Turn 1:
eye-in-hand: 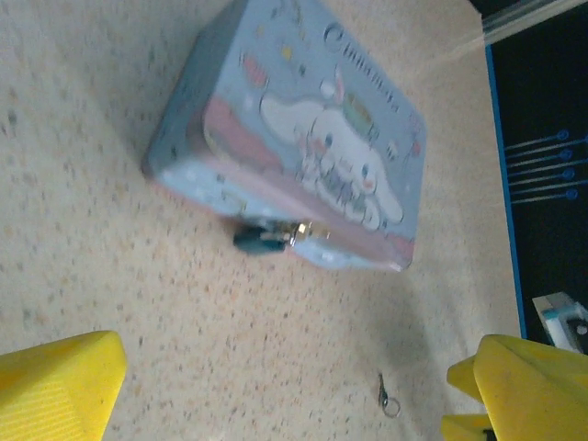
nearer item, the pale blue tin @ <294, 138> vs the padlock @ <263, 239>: The pale blue tin
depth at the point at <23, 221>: 16.2 cm
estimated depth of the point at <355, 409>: 30.1 cm
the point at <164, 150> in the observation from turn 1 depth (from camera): 18.1 cm
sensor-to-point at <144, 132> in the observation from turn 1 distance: 20.7 cm
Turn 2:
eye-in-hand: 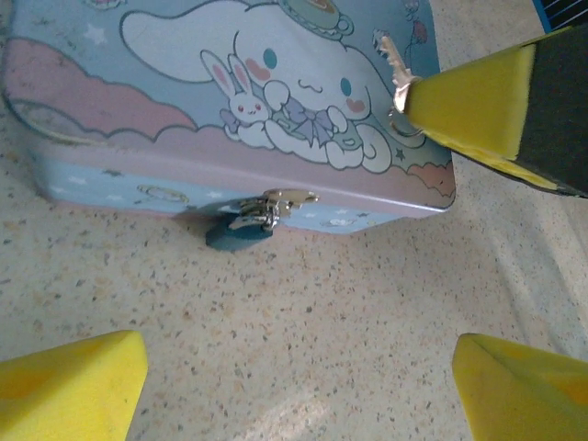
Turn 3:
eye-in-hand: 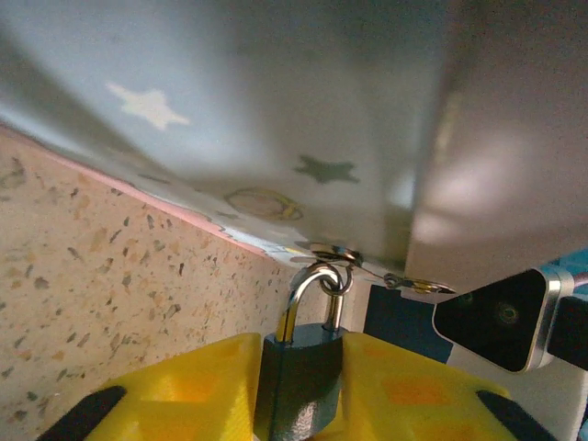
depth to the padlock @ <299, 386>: 8.5 cm
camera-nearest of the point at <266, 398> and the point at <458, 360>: The point at <266, 398>
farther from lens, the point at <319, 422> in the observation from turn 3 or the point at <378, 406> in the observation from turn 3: The point at <319, 422> in the observation from turn 3
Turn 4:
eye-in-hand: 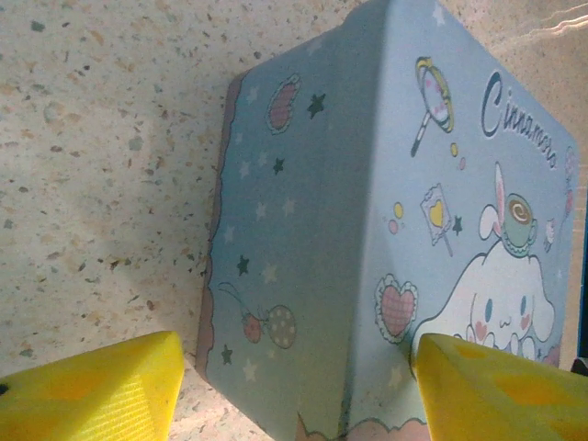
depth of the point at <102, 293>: 11.2 cm
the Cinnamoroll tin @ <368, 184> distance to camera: 7.9 cm
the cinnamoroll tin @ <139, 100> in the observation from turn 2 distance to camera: 9.9 cm
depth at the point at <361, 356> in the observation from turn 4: 7.8 cm
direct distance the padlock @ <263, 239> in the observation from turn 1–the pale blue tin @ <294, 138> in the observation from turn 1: 6.9 cm
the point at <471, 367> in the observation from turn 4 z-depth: 7.1 cm
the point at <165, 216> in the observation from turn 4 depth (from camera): 12.4 cm
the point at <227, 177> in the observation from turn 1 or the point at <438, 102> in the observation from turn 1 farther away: The point at <438, 102> in the observation from turn 1
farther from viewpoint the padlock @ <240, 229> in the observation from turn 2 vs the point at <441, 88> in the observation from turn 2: The padlock @ <240, 229> in the observation from turn 2
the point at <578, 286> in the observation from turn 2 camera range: 39.0 cm
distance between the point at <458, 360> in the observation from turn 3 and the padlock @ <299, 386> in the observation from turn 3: 10.3 cm
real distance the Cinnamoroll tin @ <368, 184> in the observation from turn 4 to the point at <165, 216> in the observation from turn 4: 7.6 cm
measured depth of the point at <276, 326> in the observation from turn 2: 18.8 cm
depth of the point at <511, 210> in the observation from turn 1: 70.4 cm
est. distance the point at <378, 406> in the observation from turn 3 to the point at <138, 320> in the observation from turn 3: 6.1 cm
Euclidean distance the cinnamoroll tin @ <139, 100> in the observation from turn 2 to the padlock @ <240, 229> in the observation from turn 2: 7.3 cm
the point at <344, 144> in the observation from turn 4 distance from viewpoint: 8.6 cm
